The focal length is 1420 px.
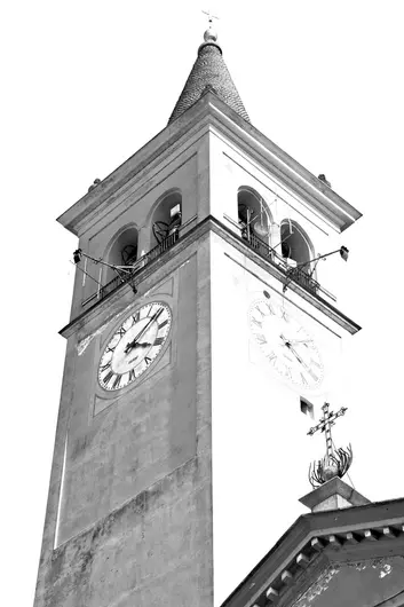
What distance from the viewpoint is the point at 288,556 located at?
21.5 meters

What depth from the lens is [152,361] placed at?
32.2 meters

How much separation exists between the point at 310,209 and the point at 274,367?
7.67 meters

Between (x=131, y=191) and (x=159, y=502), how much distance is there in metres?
11.8

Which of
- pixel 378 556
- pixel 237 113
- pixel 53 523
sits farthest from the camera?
pixel 237 113

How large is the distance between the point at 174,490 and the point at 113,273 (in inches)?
367

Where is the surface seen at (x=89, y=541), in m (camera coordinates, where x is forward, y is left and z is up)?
(30.12, 2.38, -5.03)

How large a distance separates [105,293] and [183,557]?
10042 millimetres

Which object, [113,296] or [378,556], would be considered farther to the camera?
[113,296]

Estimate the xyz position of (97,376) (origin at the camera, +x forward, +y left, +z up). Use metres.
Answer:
(33.76, 2.47, -1.73)

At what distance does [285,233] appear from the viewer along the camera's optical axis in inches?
1470

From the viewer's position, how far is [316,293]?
35.3 m

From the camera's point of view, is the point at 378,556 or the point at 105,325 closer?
the point at 378,556

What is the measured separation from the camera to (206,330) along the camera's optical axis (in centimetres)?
3106

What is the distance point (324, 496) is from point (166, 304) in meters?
11.0

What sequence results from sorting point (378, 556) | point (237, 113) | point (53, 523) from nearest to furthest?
point (378, 556), point (53, 523), point (237, 113)

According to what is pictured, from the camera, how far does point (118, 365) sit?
3326 centimetres

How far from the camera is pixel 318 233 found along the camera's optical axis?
1503 inches

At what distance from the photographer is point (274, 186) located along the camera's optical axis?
37725 mm

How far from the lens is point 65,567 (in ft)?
99.3

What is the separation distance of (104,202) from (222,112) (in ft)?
14.2

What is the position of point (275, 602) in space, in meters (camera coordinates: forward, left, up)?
(21.43, -1.11, -4.51)
